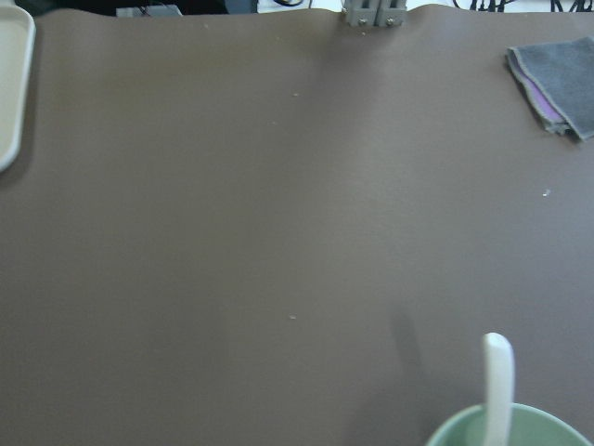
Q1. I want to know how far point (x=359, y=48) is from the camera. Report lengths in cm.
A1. Approximately 49.7cm.

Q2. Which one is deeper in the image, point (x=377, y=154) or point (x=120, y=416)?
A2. Point (x=377, y=154).

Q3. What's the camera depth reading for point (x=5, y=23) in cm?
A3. Approximately 47.6cm.

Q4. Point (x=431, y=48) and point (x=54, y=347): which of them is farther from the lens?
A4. Point (x=431, y=48).

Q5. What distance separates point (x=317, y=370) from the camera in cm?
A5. Approximately 33.6cm.

